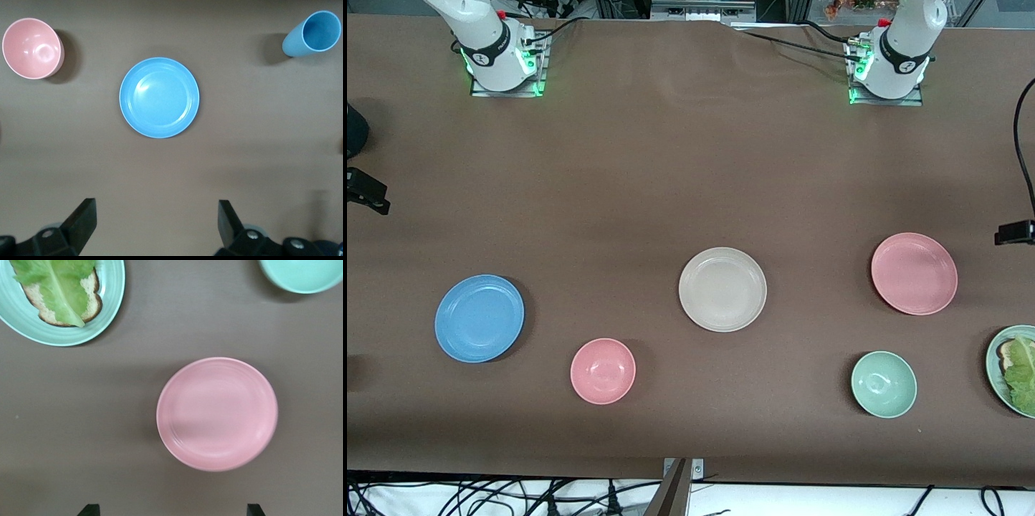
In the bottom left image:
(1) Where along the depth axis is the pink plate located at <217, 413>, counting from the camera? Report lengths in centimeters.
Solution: About 42.8 cm.
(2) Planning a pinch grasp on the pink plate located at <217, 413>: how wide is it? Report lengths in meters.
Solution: About 0.199 m.
